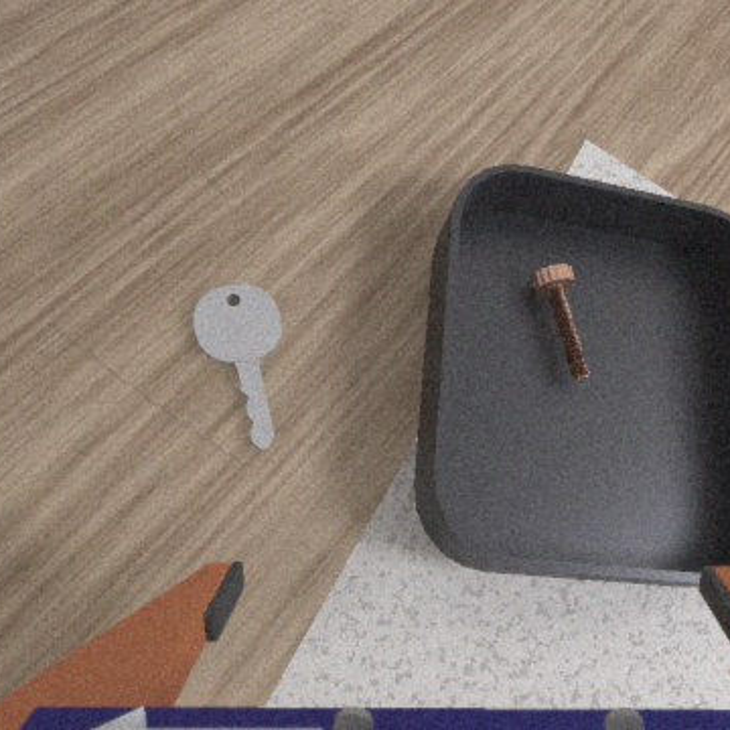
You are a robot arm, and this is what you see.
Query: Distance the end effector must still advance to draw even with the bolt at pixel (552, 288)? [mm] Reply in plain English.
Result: The fingertips would draw even with the bolt at pixel (552, 288) after a forward move of 96 millimetres.
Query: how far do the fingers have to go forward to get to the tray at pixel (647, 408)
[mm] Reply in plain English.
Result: Measured along the approach axis, the fingertips are short of the tray at pixel (647, 408) by 91 millimetres.
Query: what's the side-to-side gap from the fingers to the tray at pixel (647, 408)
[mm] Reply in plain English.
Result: To line the gripper up with the tray at pixel (647, 408), it needs to move 62 millimetres right.
